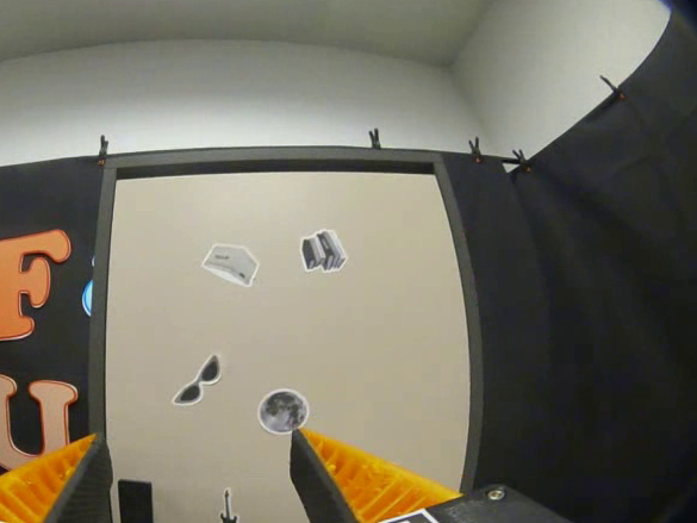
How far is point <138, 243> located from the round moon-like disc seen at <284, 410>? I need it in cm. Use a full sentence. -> The straight-line distance between point <138, 243> and the round moon-like disc seen at <284, 410> is 19.3 cm.
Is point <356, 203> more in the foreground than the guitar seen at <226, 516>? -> No.
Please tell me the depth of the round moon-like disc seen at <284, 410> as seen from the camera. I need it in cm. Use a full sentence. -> The round moon-like disc seen at <284, 410> sits 28.0 cm from the camera.
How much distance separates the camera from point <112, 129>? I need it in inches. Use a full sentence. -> The camera is separated from point <112, 129> by 47.1 in.
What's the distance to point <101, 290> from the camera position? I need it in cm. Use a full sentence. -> Point <101, 290> lies at roughly 25.7 cm from the camera.
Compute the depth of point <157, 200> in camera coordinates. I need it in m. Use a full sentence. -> From where the picture was taken, point <157, 200> is about 0.295 m away.
